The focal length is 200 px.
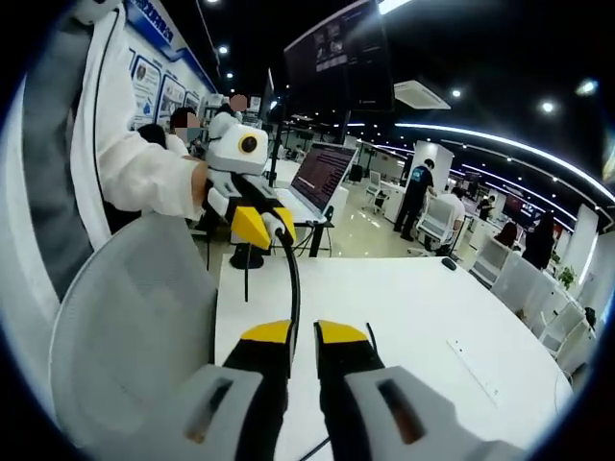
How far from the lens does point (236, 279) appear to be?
517mm

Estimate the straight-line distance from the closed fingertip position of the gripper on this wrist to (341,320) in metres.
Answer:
0.375

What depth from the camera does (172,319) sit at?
26.2cm

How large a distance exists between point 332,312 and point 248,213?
37.9cm

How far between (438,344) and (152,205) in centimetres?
70.5

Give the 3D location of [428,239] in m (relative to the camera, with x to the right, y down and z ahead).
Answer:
(2.040, 0.123, 2.978)

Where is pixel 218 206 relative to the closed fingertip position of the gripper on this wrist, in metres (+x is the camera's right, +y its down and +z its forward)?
(-0.100, -0.089, 0.080)

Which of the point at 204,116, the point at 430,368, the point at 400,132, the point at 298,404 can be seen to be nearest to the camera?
the point at 298,404

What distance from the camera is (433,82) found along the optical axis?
6.293 feet

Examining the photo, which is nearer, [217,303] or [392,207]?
[217,303]

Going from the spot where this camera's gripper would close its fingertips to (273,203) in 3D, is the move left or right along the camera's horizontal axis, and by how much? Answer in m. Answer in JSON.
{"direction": "left", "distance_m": 0.043}

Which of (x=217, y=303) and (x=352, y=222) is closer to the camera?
(x=217, y=303)

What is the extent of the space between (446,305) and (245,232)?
71.6 centimetres

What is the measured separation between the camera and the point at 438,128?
359.2 cm

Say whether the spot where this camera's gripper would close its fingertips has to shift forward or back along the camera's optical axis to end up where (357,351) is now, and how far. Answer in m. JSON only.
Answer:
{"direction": "back", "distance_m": 0.052}

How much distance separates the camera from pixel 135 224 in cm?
23.7

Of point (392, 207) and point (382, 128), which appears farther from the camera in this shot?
point (382, 128)

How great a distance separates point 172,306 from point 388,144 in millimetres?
6188

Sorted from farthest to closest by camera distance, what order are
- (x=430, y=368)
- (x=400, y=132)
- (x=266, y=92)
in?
(x=400, y=132) → (x=266, y=92) → (x=430, y=368)

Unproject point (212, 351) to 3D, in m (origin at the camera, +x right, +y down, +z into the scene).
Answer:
(-0.189, 0.241, 0.325)

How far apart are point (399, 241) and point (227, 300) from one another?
3.354 metres

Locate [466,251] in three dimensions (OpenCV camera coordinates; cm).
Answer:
(367.0, 43.4, 358.2)

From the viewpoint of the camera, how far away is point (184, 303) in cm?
31.6

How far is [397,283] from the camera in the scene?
65.2 centimetres

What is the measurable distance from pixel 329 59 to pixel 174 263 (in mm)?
716

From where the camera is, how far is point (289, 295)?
50.9 cm

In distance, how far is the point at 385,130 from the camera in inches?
192.25
